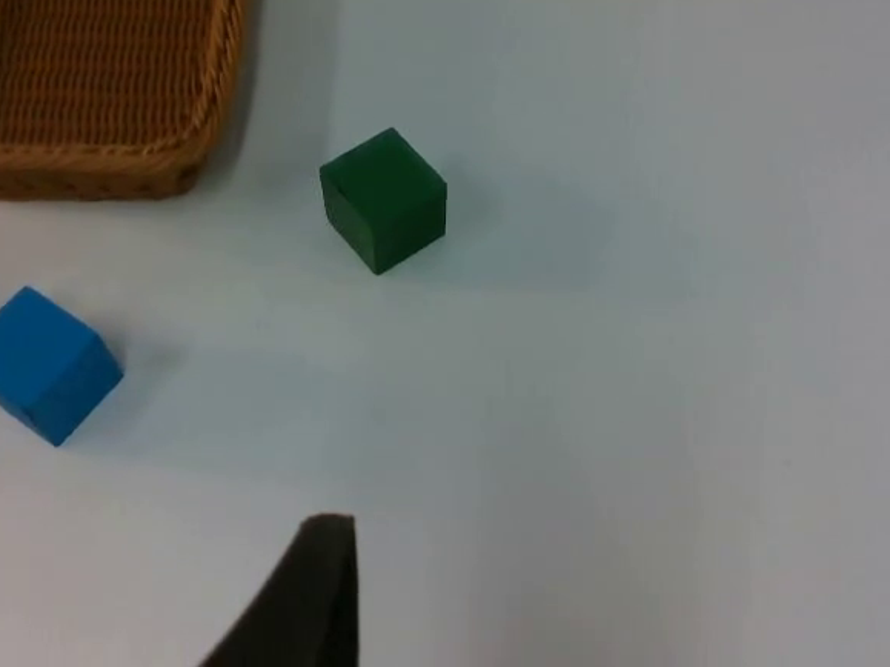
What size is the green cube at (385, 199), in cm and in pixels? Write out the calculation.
Actual span ≈ 6.4 cm
Edges: (354, 150), (418, 249)
Span in the image = √((418 - 354)² + (249 - 150)²) = 118 px
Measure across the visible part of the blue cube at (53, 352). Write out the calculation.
Actual span ≈ 5.2 cm
Edges: (1, 404), (83, 323)
Span in the image = √((83 - 1)² + (404 - 323)²) = 115 px
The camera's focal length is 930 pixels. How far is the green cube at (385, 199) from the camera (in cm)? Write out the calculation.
Distance = focal length × actual span / span in the image = 930 × 6.4 / 118 = 50.4 cm
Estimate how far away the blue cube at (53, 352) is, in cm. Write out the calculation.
Distance = focal length × actual span / span in the image = 930 × 5.2 / 115 = 42.1 cm
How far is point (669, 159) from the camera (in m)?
0.554
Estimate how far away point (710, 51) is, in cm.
59.5
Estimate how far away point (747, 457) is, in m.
0.463
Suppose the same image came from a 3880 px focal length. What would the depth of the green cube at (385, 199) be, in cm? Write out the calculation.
Distance = focal length × actual span / span in the image = 3880 × 6.4 / 118 = 210.4 cm
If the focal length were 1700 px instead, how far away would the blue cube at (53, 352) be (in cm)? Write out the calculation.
Distance = focal length × actual span / span in the image = 1700 × 5.2 / 115 = 76.9 cm
